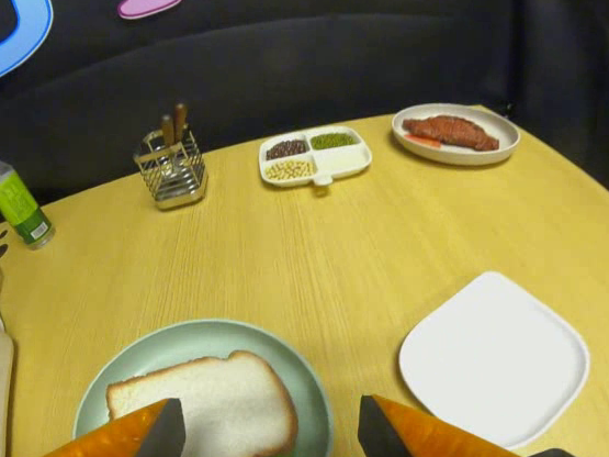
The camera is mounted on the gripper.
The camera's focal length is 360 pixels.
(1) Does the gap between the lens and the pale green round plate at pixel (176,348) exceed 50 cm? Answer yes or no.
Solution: No
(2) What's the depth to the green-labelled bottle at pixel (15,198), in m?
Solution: Approx. 0.441 m
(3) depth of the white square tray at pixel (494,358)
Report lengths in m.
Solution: Approx. 0.243 m
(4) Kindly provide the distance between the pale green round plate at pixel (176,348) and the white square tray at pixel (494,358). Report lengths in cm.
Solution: Approx. 26.8 cm
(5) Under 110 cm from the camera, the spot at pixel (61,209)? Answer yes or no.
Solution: Yes
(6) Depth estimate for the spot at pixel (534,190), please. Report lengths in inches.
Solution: Approx. 16.1 in
